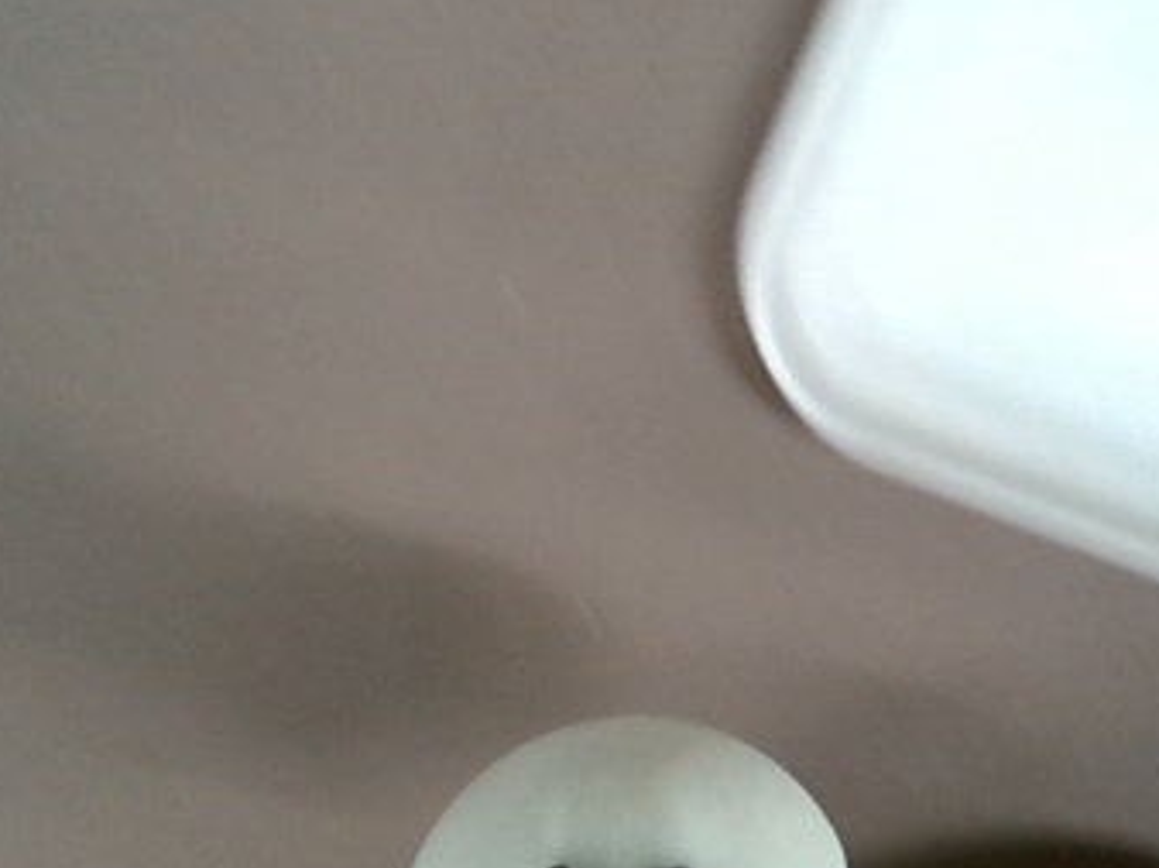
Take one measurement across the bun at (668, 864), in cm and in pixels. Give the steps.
Real size ≈ 5.6 cm
Edge pixels: (413, 864), (845, 864)
Size in pixels = 845 - 413 = 432 px
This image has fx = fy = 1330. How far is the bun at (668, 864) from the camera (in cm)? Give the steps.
Depth = focal length × real size / size in pixels = 1330 × 5.6 / 432 = 17.2 cm
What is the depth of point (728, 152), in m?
0.22
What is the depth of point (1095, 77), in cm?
22.3
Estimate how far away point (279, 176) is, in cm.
21.7
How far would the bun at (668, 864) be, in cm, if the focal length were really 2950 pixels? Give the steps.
Depth = focal length × real size / size in pixels = 2950 × 5.6 / 432 = 38.2 cm
